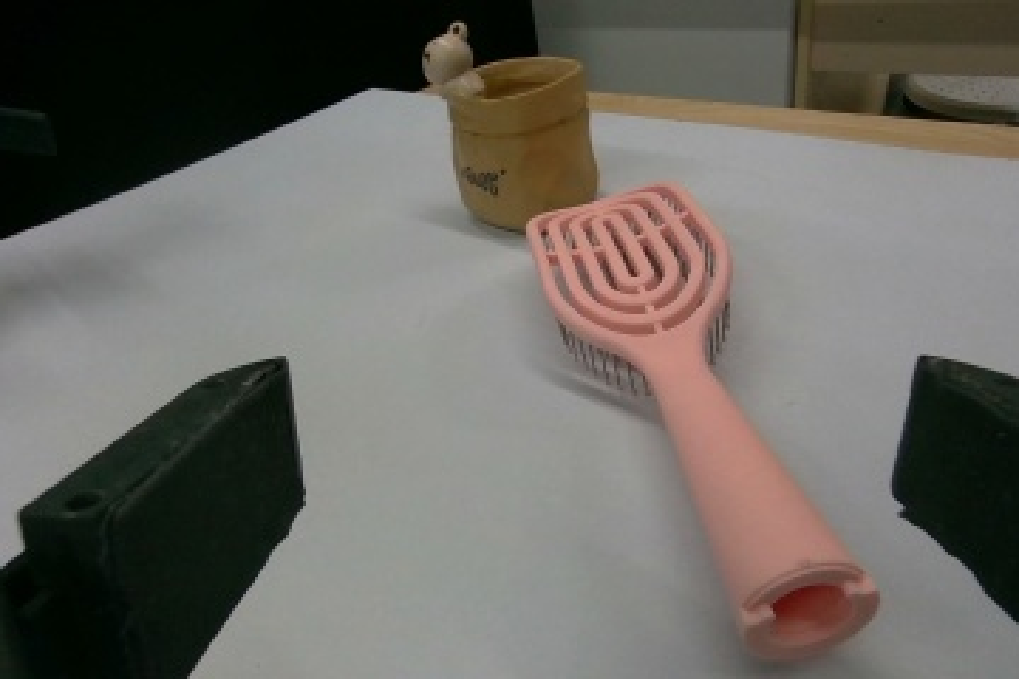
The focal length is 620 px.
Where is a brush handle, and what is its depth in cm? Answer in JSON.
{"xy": [805, 592], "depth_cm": 13.9}
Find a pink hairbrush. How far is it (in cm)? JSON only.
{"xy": [629, 250], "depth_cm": 24.9}
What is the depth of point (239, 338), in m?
0.315
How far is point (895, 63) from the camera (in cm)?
126.0
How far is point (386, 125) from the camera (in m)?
0.569
